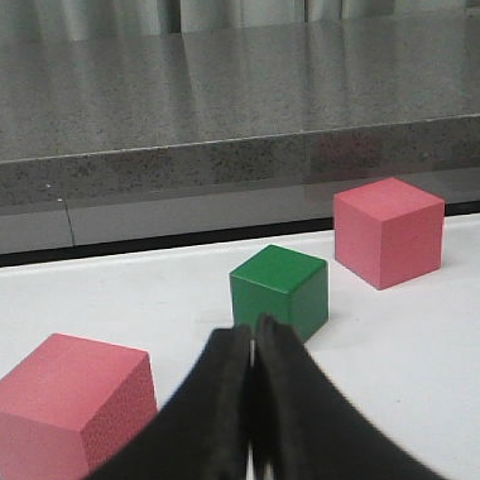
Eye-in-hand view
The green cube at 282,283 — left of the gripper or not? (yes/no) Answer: no
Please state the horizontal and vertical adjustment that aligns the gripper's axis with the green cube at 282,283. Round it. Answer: right 1 in, down 4 in
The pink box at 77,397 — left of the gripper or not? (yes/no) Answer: yes
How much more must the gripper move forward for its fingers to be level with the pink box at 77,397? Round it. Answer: 6 in
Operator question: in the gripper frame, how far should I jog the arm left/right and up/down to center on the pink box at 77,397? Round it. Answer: left 3 in, down 4 in
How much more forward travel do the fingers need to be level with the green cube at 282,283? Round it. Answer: 10 in
